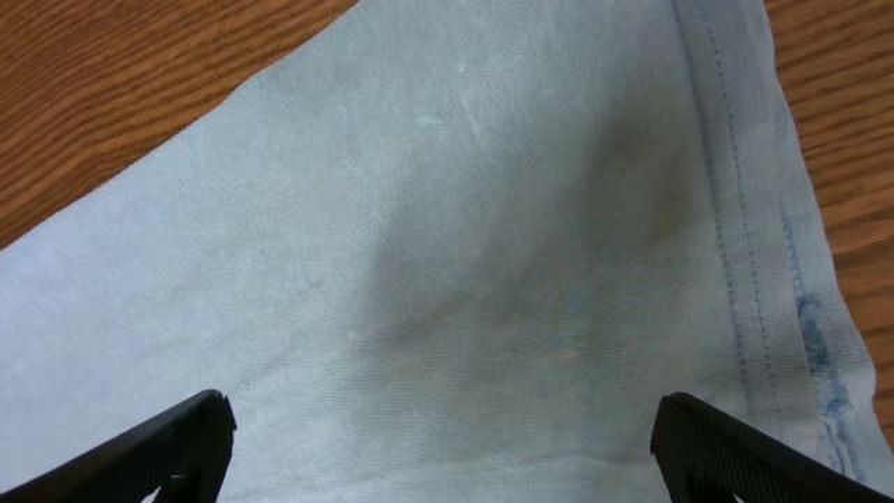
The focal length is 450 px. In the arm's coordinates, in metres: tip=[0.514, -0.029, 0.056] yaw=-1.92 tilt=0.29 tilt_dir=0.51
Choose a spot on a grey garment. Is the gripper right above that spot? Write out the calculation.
Grey garment: at (470, 242)
Going straight down, the gripper lands at: (482, 313)
Gap right in the image ≈ -0.004 m
Gap up in the image ≈ 0.024 m
Image right, in the arm's axes = (cos(yaw), sin(yaw)) = (cos(-1.92), sin(-1.92)) = (-0.342, -0.940)
Image up, in the arm's axes = (-sin(yaw), cos(yaw)) = (0.940, -0.342)
Move = gap right · image right + gap up · image up = -0.004 · (-0.342, -0.940) + 0.024 · (0.940, -0.342) = (0.024, -0.004) m
Target = tip + move = (0.514, -0.029) + (0.024, -0.004) = (0.538, -0.033) m
Distance to move = √(0.024² + (-0.004)²) = 0.024 m
Lined up (within 0.02 m)? 0.024 ≥ 0.02, so no
